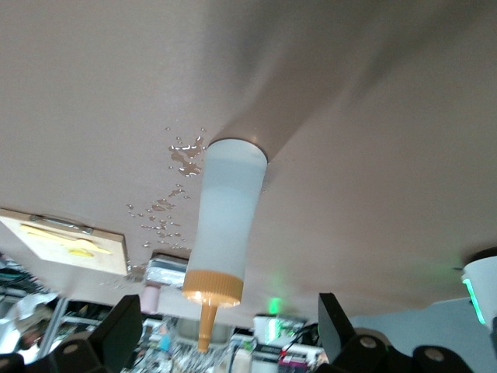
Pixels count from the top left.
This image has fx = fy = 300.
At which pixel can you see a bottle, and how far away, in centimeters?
(226, 214), 28.1 centimeters
